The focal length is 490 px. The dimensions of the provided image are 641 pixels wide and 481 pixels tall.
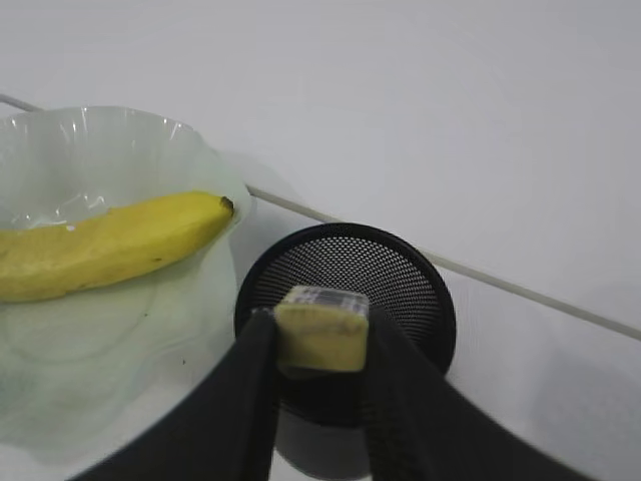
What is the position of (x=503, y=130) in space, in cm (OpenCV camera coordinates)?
(14.5, -7.4, 39.7)

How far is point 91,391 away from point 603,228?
336 millimetres

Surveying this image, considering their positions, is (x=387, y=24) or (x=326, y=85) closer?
(x=326, y=85)

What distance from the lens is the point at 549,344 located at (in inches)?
11.29

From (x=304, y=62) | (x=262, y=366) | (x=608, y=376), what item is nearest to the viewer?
(x=262, y=366)

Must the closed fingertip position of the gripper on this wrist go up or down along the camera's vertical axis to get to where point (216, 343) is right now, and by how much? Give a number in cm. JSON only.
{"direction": "down", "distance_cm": 4.5}

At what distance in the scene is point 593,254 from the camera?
1.065 ft

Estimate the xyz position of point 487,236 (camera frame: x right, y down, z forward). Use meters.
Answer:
(0.112, 0.010, 0.335)

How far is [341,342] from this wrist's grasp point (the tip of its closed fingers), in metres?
0.01

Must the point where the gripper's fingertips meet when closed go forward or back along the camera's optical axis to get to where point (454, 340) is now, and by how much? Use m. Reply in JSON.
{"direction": "forward", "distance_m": 0.060}

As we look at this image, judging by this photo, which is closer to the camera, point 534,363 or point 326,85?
point 534,363

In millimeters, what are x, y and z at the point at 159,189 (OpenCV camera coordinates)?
(-111, -22, 337)

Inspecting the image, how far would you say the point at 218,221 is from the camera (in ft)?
0.94

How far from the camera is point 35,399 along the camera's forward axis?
269 millimetres

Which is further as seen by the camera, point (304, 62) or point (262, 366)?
point (304, 62)

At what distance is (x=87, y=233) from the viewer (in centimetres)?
29.2

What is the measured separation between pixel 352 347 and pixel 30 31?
0.54m

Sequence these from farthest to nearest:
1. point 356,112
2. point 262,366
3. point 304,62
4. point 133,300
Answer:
point 304,62, point 356,112, point 133,300, point 262,366

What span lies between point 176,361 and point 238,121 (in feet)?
0.69

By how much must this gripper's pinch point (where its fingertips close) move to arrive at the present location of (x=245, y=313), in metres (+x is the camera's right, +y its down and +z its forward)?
(-0.029, 0.010, 0.073)

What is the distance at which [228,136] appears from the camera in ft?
1.32

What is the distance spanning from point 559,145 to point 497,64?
0.357 ft

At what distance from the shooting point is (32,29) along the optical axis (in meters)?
0.50

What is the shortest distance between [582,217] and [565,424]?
0.480 feet

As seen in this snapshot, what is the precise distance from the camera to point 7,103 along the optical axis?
1.418 feet

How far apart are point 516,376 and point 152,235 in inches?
8.64

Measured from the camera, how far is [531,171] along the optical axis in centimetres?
36.9
